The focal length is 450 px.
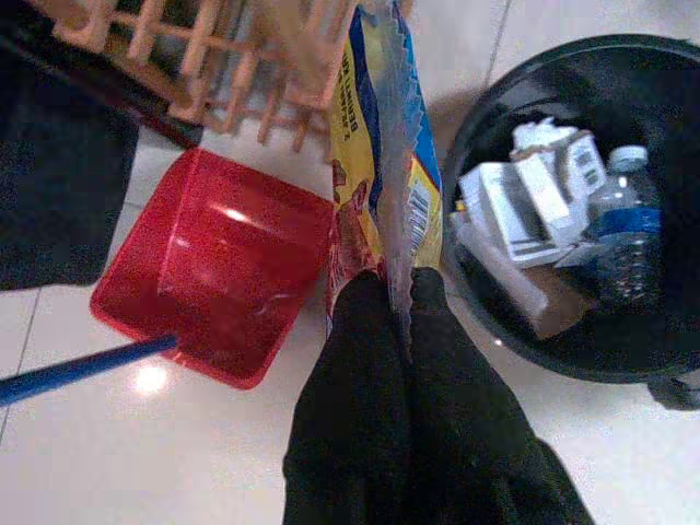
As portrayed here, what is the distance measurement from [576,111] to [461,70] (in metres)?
0.191

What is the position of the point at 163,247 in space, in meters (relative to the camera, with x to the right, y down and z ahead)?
(-0.276, -0.021, 0.645)

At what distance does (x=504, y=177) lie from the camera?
0.475 metres

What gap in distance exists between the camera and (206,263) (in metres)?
0.658

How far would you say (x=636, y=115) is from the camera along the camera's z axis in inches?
17.25

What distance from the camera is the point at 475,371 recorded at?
6.4cm

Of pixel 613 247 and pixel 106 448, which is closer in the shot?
pixel 613 247

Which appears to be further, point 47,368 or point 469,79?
point 469,79

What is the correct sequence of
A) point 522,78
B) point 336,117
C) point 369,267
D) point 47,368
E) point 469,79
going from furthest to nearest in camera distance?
point 469,79 > point 522,78 > point 47,368 > point 336,117 > point 369,267

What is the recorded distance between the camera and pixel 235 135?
0.653m

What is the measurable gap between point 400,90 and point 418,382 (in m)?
0.058

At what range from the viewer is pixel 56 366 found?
11.46 inches

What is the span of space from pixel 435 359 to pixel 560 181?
0.451 metres

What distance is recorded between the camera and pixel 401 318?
0.076m

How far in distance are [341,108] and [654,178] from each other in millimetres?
448

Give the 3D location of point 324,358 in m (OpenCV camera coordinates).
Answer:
(-0.004, 0.015, 0.068)

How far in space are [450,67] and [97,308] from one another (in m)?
0.540

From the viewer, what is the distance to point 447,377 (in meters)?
0.062

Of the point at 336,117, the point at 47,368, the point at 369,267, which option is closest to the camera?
the point at 369,267

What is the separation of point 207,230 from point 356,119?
1.868 feet

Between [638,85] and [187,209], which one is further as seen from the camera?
[187,209]

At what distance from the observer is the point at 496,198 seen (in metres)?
0.473

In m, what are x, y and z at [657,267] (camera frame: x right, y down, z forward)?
(0.310, 0.006, 0.452)
